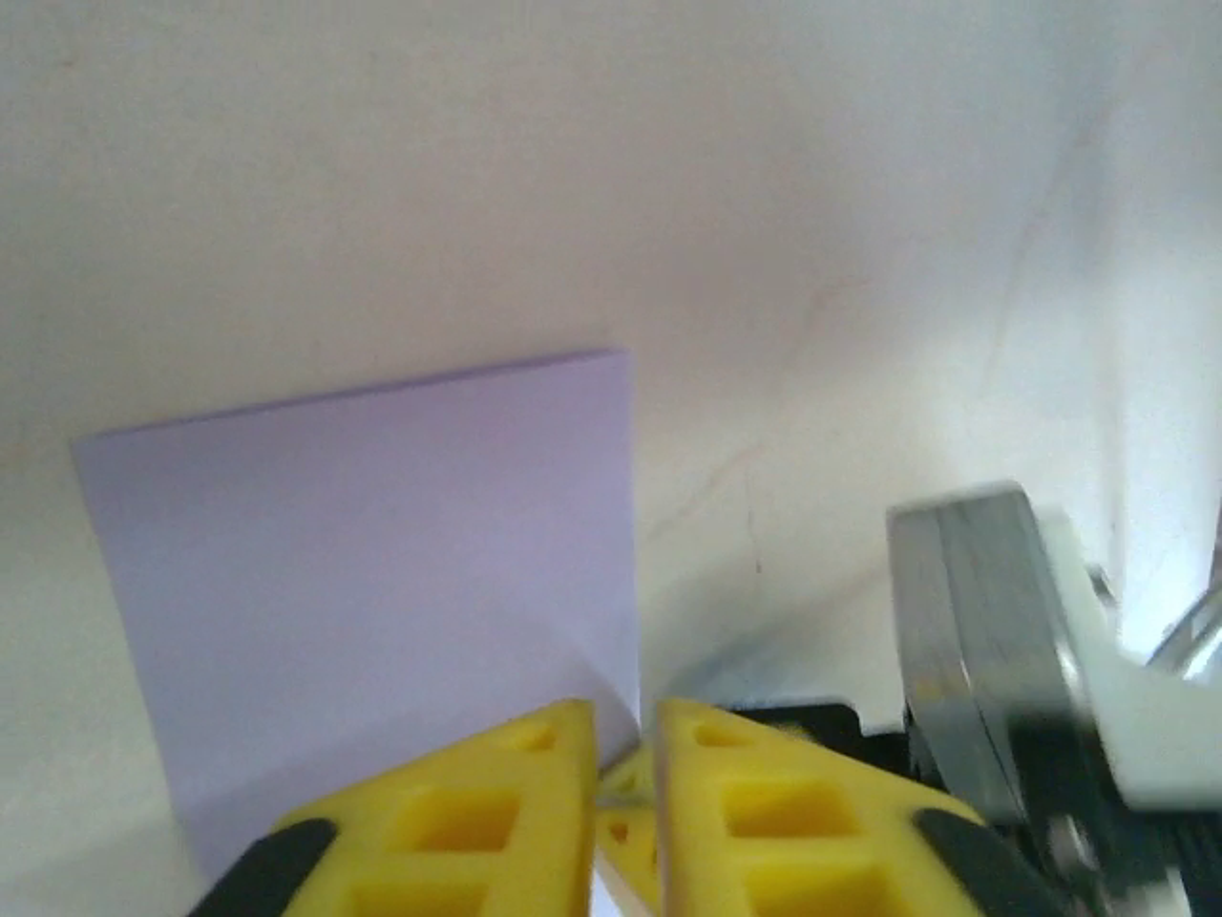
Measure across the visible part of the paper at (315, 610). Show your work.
Real size ≈ 10.2 cm
Edge pixels: (137, 662), (630, 520)
Size in pixels = √((630 - 137)² + (662 - 520)²) = 513 px
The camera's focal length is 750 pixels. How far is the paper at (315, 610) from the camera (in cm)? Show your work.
Depth = focal length · real size / size in pixels = 750 · 10.2 / 513 = 14.9 cm
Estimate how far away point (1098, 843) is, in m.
0.106
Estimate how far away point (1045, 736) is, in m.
0.099
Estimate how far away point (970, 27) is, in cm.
22.7
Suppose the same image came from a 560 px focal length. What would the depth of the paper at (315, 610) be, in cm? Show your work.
Depth = focal length · real size / size in pixels = 560 · 10.2 / 513 = 11.1 cm
